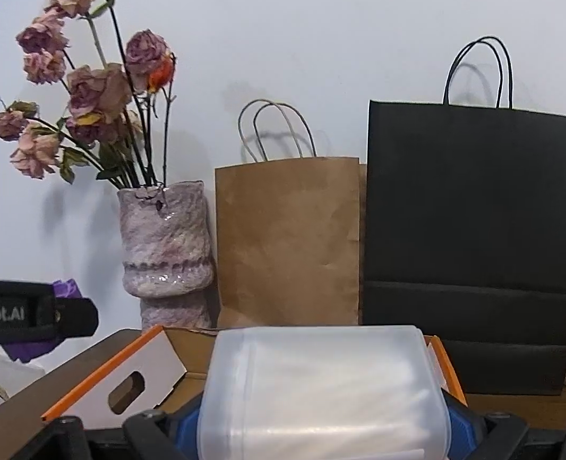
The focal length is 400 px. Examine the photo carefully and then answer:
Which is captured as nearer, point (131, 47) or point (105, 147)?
point (131, 47)

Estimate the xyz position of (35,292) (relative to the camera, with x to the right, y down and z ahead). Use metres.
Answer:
(-0.078, 0.016, 0.105)

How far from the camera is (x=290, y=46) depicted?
53.1 cm

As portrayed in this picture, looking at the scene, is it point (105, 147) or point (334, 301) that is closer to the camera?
point (334, 301)

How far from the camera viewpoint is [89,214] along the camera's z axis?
2.251 ft

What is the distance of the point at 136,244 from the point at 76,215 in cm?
29.5

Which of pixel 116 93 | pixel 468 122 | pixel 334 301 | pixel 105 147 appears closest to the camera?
pixel 468 122

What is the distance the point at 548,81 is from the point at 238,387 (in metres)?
0.548

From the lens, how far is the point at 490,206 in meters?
0.375

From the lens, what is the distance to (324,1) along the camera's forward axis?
507 millimetres

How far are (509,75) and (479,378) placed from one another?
384mm

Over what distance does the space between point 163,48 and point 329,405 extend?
411 mm

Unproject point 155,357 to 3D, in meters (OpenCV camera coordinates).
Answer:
(-0.150, 0.141, 0.422)

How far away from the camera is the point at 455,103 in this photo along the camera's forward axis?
472mm

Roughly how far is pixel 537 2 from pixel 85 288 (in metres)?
0.917

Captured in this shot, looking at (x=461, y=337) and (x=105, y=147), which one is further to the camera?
(x=105, y=147)

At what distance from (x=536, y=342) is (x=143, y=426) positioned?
42.8 centimetres

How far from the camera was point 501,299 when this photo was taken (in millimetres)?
375

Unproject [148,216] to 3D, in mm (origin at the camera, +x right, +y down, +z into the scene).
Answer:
(-172, -21, 488)

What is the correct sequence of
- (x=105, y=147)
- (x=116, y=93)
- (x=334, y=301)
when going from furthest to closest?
(x=105, y=147)
(x=334, y=301)
(x=116, y=93)

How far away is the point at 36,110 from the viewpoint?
1.759ft

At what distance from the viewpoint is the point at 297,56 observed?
530 millimetres

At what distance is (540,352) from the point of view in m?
0.360
